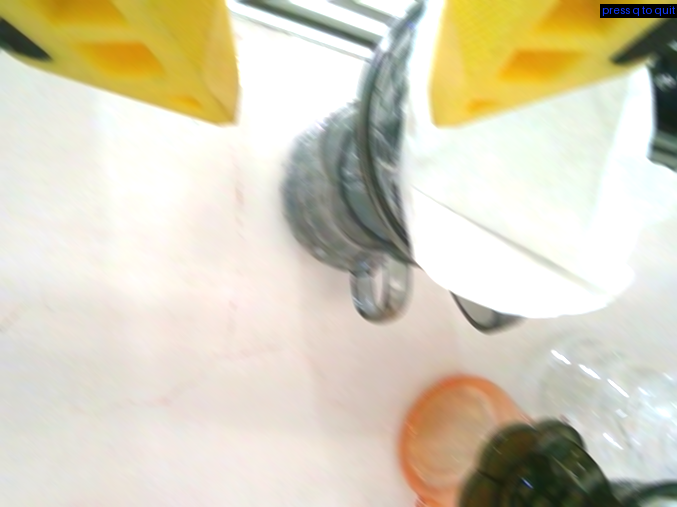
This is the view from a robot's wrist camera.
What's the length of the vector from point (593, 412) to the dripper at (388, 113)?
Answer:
36.0 centimeters
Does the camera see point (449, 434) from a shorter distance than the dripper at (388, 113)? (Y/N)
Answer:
N
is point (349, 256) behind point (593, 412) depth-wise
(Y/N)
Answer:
N
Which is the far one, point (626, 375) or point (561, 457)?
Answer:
point (626, 375)
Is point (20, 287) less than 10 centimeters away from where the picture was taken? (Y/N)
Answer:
N
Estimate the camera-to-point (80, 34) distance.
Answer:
5.7 centimeters
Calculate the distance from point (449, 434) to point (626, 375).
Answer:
17.2 centimeters
